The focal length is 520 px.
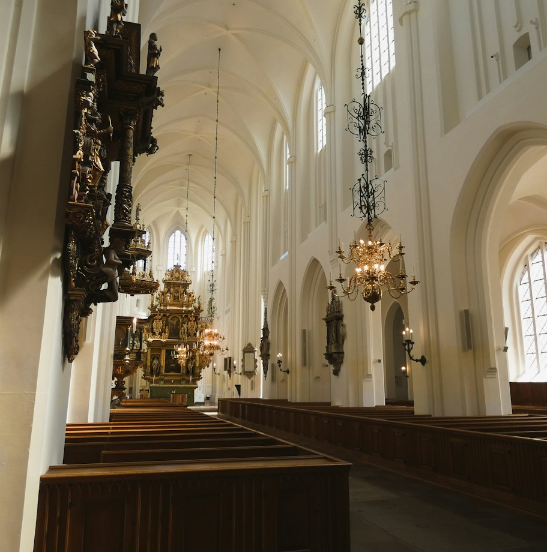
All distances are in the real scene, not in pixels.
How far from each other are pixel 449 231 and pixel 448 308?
4.88 feet

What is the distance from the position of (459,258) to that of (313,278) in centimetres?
846

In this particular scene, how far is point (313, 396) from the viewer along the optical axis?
17.9 metres

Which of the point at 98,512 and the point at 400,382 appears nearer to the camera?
the point at 98,512

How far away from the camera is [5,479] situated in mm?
3031

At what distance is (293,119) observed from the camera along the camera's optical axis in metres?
19.5

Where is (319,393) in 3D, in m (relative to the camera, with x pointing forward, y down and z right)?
(17.89, 4.07, 1.58)

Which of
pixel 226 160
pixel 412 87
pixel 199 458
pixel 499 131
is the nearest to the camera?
pixel 199 458

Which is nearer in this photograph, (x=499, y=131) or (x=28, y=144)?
(x=28, y=144)

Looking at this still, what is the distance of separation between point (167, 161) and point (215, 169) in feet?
10.0

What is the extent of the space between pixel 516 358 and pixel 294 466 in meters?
15.6

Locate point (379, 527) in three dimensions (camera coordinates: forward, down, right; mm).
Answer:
(4759, 2319, 981)

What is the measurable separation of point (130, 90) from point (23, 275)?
67.1 inches

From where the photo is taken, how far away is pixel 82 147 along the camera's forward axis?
10.4 ft

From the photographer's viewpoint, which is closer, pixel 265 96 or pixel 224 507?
pixel 224 507

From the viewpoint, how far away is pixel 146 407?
1444 centimetres

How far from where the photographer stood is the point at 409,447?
25.0 feet

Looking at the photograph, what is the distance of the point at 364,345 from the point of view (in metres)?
13.7

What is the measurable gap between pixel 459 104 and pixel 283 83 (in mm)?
9932

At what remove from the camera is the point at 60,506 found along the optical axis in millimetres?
3363

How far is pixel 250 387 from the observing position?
2523 centimetres

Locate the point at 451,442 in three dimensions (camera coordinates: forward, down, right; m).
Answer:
(6.74, 2.18, 2.33)

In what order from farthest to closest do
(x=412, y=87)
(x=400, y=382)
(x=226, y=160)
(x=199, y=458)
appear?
(x=226, y=160) → (x=400, y=382) → (x=412, y=87) → (x=199, y=458)
